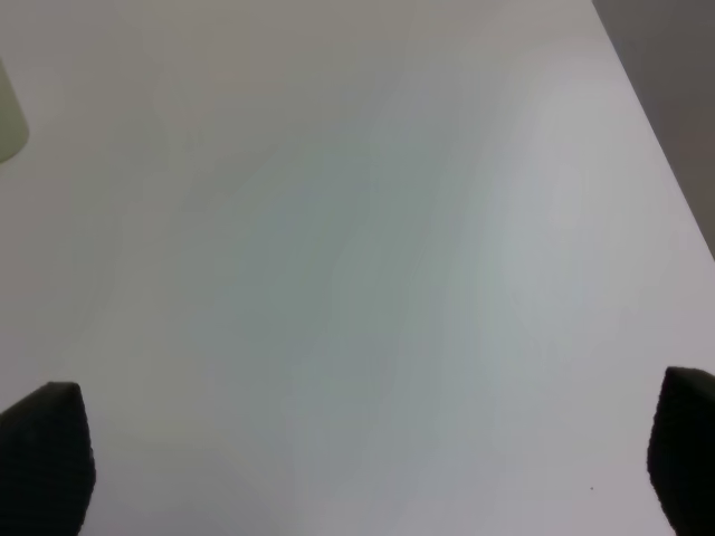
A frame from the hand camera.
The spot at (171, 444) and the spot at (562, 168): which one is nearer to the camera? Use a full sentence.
Comparing how far the spot at (171, 444) and the spot at (562, 168) are from the camera, the nearer is the spot at (171, 444).
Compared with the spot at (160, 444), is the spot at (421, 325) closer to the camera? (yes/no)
No
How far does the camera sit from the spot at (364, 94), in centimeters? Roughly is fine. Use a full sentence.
Looking through the camera, the spot at (364, 94) is about 56 centimetres away.
